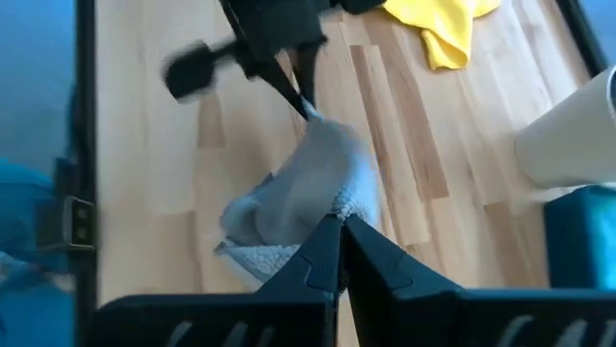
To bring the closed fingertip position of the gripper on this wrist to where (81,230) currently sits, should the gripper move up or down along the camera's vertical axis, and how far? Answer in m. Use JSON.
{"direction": "down", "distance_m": 0.031}

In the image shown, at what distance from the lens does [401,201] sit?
38.4 cm

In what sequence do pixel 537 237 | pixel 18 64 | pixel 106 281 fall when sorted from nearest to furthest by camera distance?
pixel 106 281, pixel 18 64, pixel 537 237

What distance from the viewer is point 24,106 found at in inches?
12.95

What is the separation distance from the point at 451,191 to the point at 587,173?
148mm

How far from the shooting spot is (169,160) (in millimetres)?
343

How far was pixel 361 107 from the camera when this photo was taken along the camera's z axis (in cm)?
41.1

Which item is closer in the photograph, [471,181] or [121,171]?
[121,171]

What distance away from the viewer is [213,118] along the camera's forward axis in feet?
1.202

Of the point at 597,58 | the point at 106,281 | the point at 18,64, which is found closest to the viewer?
the point at 106,281

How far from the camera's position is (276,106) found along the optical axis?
1.267 feet

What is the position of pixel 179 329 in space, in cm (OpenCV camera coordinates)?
(-1.5, 1.8, 3.6)

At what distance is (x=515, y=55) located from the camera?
49.3 centimetres

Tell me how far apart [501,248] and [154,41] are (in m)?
0.504

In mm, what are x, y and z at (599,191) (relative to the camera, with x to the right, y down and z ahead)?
(339, 19, 365)

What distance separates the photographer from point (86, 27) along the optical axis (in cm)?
36.5

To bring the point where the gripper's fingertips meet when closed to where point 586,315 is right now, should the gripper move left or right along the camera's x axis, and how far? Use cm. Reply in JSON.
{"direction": "right", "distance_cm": 2.1}

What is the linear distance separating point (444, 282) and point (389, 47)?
17.54 inches

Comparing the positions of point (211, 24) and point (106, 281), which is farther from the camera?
point (211, 24)

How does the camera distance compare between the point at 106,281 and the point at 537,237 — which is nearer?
the point at 106,281

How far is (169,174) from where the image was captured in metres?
0.338

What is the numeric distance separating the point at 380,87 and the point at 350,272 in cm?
37.7

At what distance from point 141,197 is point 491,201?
42.5cm

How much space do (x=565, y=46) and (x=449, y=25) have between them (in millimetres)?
234

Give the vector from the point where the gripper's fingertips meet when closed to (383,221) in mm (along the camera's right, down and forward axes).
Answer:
(74, 36, 263)

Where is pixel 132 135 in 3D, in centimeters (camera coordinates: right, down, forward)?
(-19.9, -4.4, 34.2)

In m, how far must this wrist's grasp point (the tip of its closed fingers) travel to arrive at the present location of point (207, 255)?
0.253
